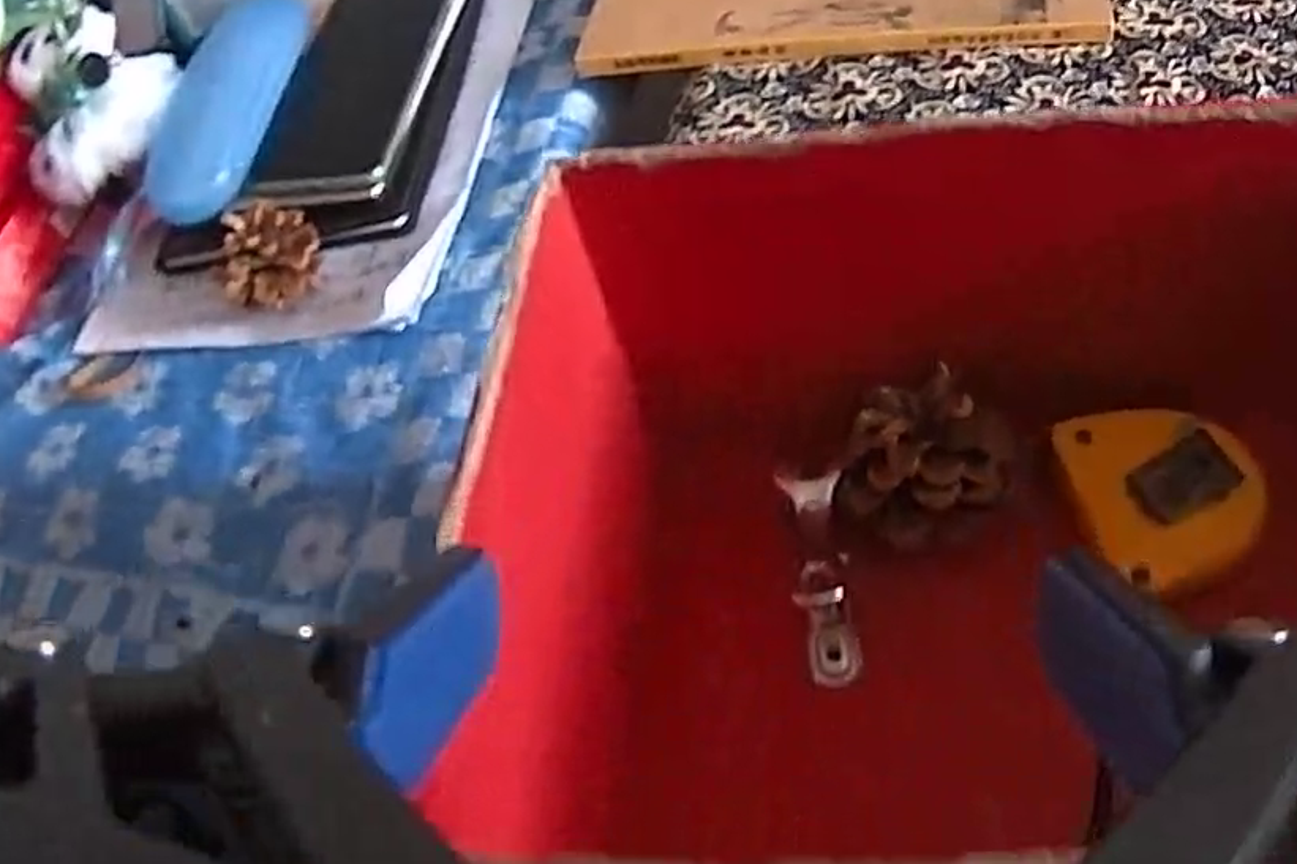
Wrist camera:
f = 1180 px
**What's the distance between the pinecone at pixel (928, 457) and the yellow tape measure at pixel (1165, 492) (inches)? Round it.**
3 in

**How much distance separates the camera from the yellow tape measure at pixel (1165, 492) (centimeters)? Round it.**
32 cm

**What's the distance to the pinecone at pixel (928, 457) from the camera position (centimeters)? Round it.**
33 cm

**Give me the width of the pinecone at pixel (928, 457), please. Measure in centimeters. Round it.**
5 cm

